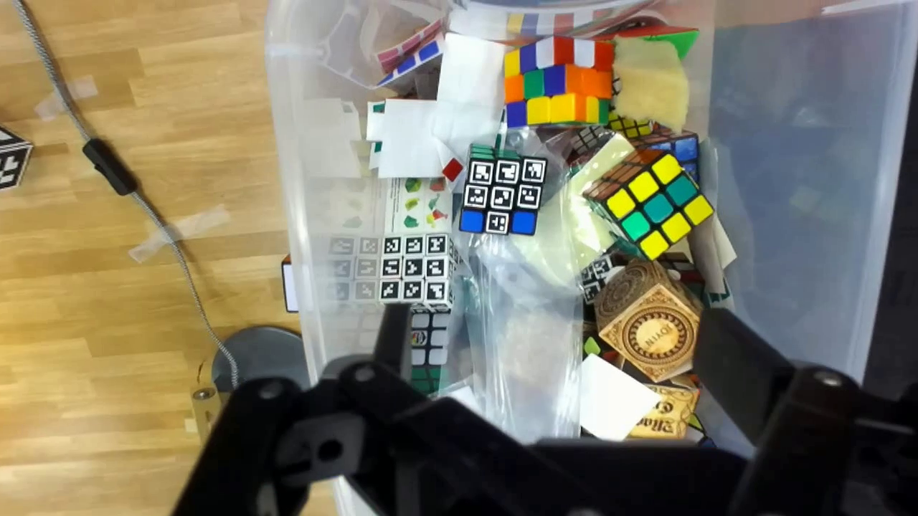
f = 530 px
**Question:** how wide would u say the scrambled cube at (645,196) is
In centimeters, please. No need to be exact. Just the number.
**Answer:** 5

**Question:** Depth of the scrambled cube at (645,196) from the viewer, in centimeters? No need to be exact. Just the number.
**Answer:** 35

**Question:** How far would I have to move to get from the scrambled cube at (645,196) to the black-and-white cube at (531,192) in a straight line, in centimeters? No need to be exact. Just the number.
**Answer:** 8

